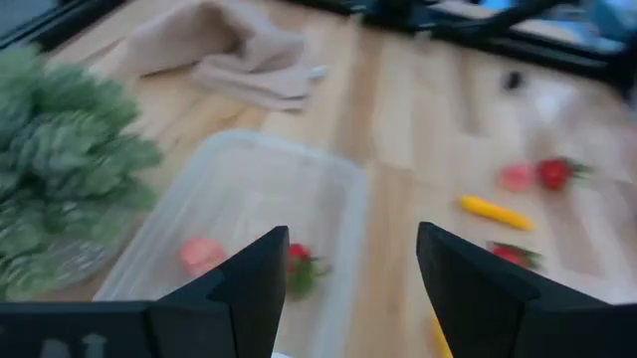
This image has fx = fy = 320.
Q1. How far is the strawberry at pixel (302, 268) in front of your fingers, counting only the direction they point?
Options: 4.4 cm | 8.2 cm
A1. 8.2 cm

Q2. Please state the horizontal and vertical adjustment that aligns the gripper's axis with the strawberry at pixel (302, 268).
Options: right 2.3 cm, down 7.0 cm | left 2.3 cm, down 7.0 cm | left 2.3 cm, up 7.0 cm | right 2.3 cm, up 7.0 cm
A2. left 2.3 cm, down 7.0 cm

